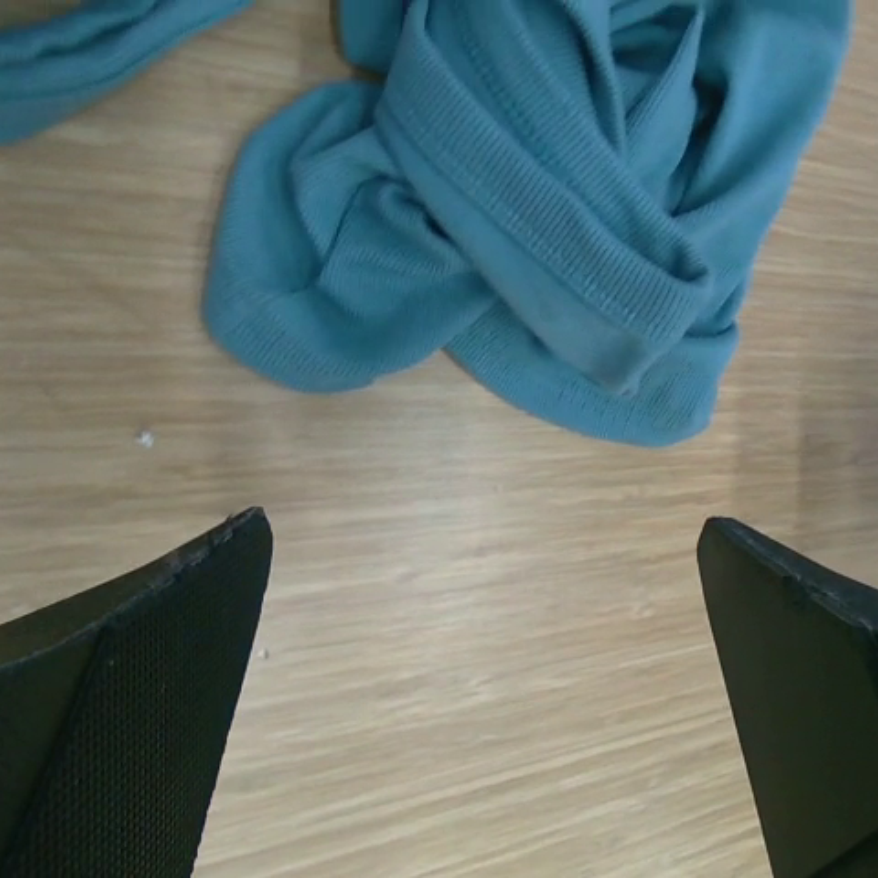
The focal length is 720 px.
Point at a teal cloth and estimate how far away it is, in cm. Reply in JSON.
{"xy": [547, 205], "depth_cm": 19.0}
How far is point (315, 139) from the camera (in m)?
0.202
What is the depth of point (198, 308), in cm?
20.9
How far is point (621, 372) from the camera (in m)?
0.214
